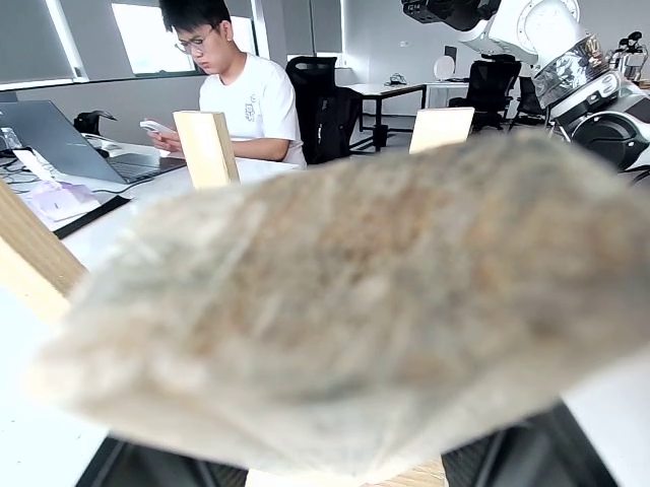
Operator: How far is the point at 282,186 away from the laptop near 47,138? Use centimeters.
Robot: 111.0 centimeters
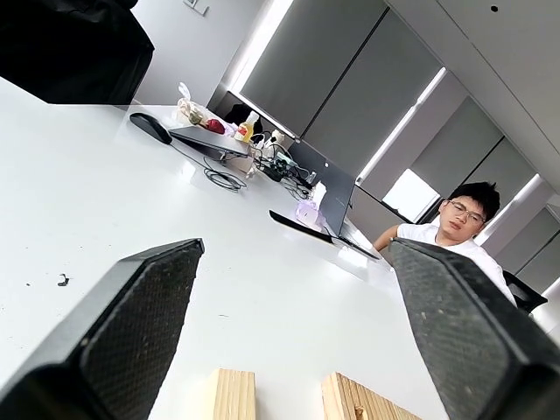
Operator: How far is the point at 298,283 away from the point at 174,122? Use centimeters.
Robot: 79.9 centimeters
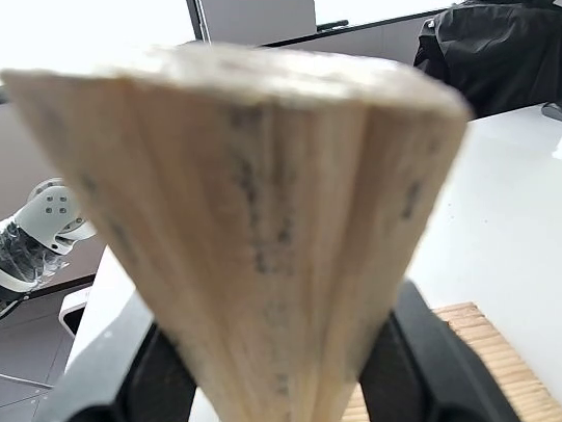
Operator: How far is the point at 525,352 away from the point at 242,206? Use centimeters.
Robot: 32.2 centimeters
